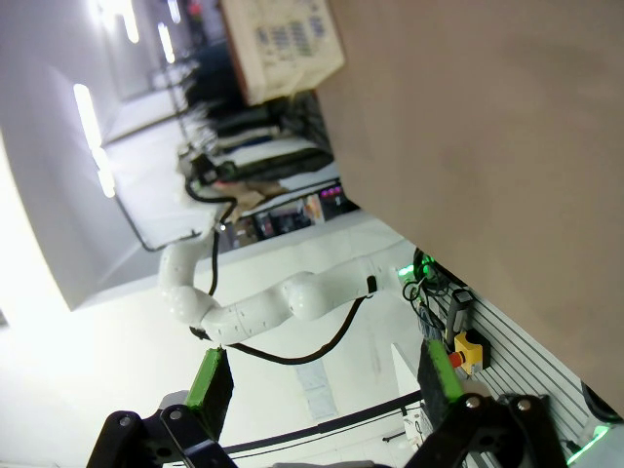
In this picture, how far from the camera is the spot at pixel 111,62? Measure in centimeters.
195.6 cm, roughly.
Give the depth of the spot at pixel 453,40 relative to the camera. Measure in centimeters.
About 29.4 cm from the camera.
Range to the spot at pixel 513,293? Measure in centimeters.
The depth is 33.8 cm.
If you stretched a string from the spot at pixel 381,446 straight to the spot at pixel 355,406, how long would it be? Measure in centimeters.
approx 53.9 cm
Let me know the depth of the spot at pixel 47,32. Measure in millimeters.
Roughly 1816 mm from the viewpoint.
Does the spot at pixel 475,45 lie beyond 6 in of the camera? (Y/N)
Y
